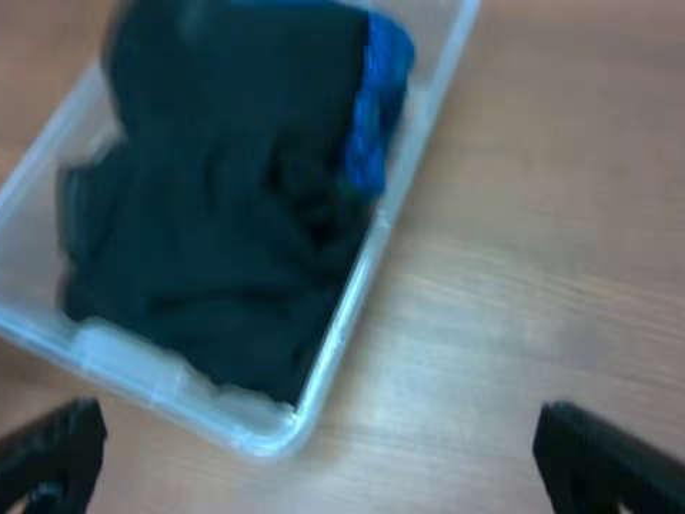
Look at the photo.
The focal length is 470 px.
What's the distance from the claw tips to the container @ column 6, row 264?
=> Around 0.345 meters
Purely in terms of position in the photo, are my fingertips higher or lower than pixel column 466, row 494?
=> Higher
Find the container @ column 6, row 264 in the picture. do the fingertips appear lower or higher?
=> Lower
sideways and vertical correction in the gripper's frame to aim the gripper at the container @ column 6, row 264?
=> Left: 0.237 meters, down: 0.079 meters
